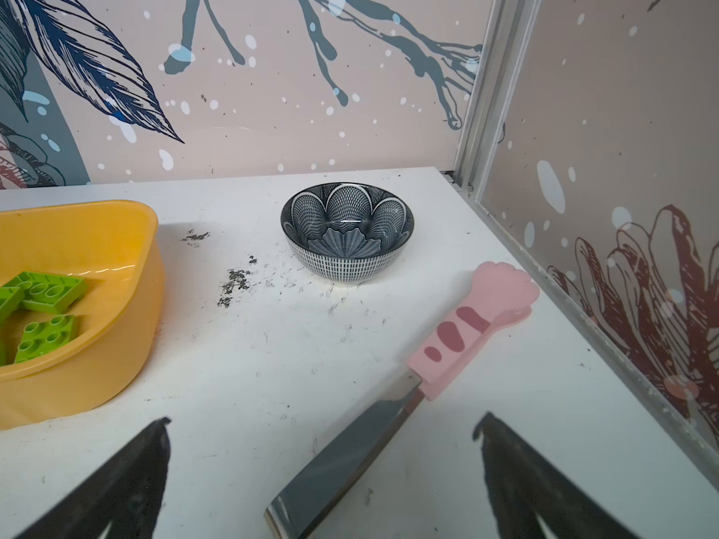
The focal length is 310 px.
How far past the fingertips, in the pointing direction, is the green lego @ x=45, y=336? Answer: 0.119 metres.
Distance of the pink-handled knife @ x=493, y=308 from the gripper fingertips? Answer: 0.174 metres.
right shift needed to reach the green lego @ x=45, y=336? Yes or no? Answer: No.
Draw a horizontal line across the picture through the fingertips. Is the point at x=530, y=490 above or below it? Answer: Below.
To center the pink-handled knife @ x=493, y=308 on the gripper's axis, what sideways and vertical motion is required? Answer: Right by 0.120 metres, down by 0.043 metres.
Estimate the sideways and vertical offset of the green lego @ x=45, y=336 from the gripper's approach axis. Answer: Left by 0.203 metres, down by 0.065 metres.
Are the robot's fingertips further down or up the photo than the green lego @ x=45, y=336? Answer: Down.
